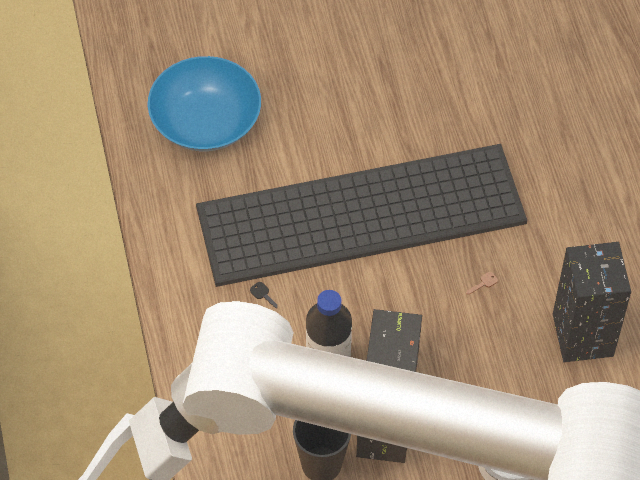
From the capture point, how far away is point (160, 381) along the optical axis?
2.65 metres

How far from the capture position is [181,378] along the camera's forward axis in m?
2.22

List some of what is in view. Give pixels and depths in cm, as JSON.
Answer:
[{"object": "key", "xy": [485, 281], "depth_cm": 272.3}, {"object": "keyboard", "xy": [359, 214], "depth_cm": 276.1}]

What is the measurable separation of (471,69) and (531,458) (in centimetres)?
102.8

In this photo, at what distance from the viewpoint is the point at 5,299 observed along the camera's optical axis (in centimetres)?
358.6

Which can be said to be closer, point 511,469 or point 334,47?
point 511,469

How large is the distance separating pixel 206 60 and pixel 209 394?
82.2 cm

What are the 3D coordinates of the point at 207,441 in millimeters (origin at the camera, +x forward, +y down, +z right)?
(2600, 258, -144)

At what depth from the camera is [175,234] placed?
2763mm

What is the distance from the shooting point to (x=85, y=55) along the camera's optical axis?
2.92 meters

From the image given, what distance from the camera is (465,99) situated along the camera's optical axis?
9.459 ft

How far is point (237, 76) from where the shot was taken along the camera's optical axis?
9.388 ft

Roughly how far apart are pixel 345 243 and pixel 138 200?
0.29 metres

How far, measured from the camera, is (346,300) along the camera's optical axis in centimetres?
271.0

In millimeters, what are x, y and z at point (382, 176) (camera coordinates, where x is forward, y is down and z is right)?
(2793, -87, 86)

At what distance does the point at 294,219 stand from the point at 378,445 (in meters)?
0.37

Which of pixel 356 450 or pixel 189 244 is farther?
pixel 189 244

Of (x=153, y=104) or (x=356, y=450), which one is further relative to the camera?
(x=153, y=104)
